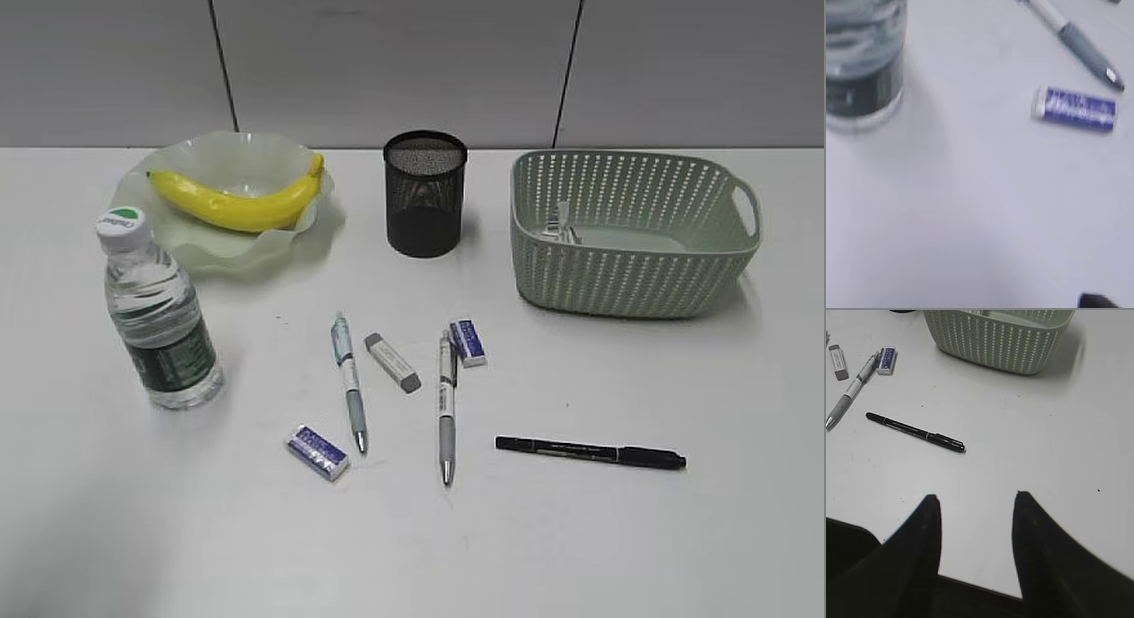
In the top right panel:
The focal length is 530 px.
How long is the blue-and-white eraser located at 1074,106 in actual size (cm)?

I'd say 5.0 cm.

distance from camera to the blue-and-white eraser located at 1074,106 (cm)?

I'd estimate 32.4 cm.

